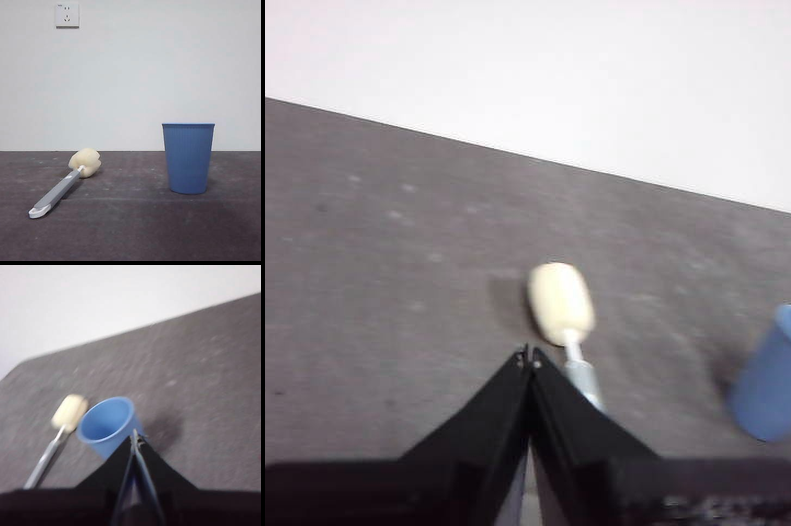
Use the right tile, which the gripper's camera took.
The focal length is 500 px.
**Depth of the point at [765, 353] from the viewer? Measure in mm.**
About 434 millimetres from the camera.

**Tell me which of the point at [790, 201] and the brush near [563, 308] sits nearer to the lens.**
The brush near [563, 308] is closest.

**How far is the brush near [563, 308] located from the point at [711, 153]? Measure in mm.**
It's about 576 millimetres.

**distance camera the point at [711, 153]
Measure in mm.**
About 882 millimetres.

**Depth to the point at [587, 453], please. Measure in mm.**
Roughly 79 millimetres.

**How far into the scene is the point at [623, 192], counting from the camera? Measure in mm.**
Somewhere near 838 millimetres.

